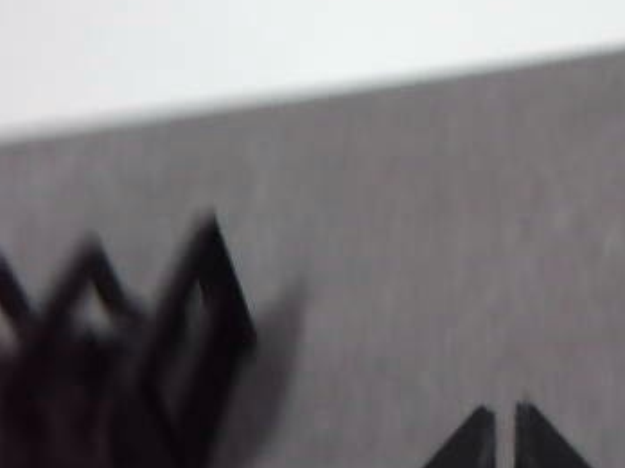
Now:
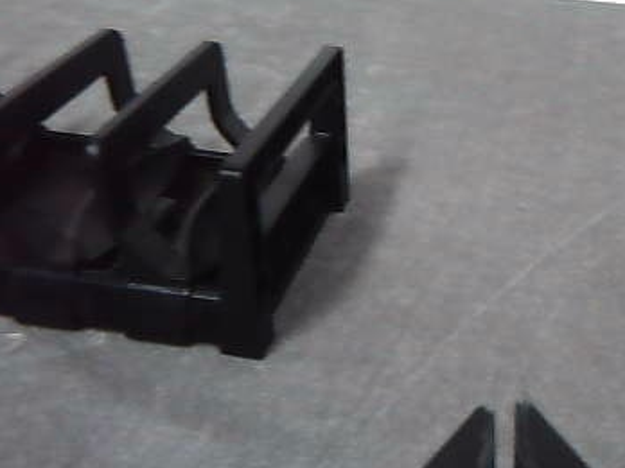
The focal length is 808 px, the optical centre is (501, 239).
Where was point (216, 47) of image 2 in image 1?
[95, 244]
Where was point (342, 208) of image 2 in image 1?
[252, 351]
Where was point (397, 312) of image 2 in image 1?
[321, 441]
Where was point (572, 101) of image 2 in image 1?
[452, 181]
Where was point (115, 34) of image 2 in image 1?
out of view
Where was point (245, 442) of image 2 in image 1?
out of view
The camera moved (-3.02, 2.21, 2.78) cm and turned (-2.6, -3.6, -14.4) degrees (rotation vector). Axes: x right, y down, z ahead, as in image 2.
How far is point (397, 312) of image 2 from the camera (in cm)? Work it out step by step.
Same point in image 1: (321, 441)
Lens distortion: small
With the camera's turn undone = (321, 441) rotated by (2.6, 3.6, 14.4) degrees = (336, 357)
Disparity in x = 336 - 397 = -61 px
Pixels from centre = 336 - 501 = -165 px
Depth = (focal length × move right - pixels from centre × move ahead) / disparity = (808 × (-3.02) - (-165) × 2.78) / (-61) = (-2440.16 - (-458.7)) / (-61) = -1981.46 / (-61) = 32.5 cm
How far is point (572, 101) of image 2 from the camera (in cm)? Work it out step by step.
Same point in image 1: (452, 181)
Lens distortion: small
With the camera's turn undone = (452, 181) rotated by (2.6, 3.6, 14.4) degrees = (523, 140)
Disparity in x = 523 - 572 = -49 px
Pixels from centre = 523 - 501 = 22 px
Depth = (focal length × move right - pixels from centre × move ahead) / disparity = (808 × (-3.02) - 22 × 2.78) / (-49) = (-2440.16 - 61.16) / (-49) = -2501.32 / (-49) = 51.0 cm
